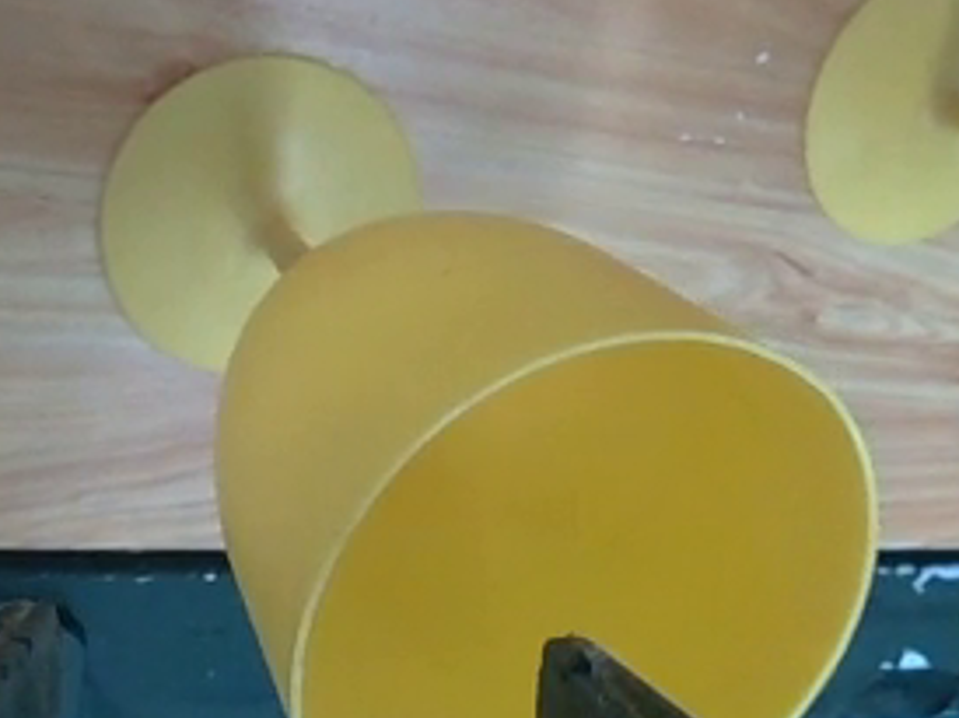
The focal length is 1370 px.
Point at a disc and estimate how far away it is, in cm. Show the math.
Location: (264, 155)
Edge pixels: (116, 293), (366, 89)
Span in pixels = √((366 − 116)² + (293 − 89)²) = 323 px
Actual span ≈ 7.2 cm
Distance from the camera = focal length × actual span ÷ span in pixels = 1370 × 7.2 ÷ 323 = 30.5 cm
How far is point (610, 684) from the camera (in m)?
0.12
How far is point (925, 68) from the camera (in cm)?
34.3
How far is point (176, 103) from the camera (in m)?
0.29
